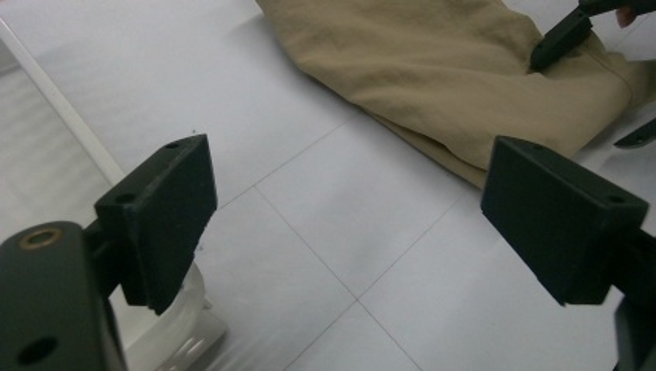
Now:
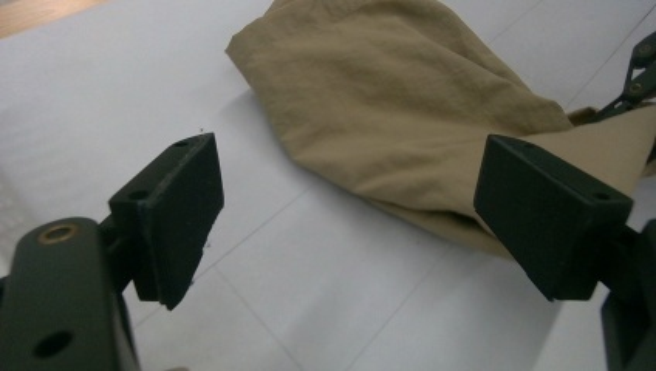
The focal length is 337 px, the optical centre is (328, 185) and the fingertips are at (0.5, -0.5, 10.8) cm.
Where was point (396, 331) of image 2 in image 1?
[425, 249]
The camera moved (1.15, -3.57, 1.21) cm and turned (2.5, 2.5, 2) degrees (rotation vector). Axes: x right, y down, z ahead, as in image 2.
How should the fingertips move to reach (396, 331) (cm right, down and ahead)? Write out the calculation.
Same point in image 1: (425, 249)
Lens distortion: small
Corrected for the turn = (425, 249) rotated by (-2.5, -2.5, -2) degrees = (412, 260)
Disparity in y = 260 - 331 = -71 px
Pixels from centre = 260 - 185 = 75 px
Depth = (focal length * move down - pixels from centre * move ahead) / disparity = (337 * (-3.57) - 75 * 1.21) / (-71) = (-1203.09 - 90.75) / (-71) = -1293.84 / (-71) = 18.2 cm
Right of the camera = (x - centre x) * depth / focal length = (396 - 328) * 18.2 / 337 = 3.7 cm
Down from the camera = (y - centre y) * depth / focal length = (331 - 185) * 18.2 / 337 = 7.9 cm
From the fingertips = (right, down, depth) - fingertips = (3.7, 7.9, 18.2) - (0.5, -0.5, 10.8) = (3.2, 8.4, 7.4) cm
Is that point where the fingertips would close? no
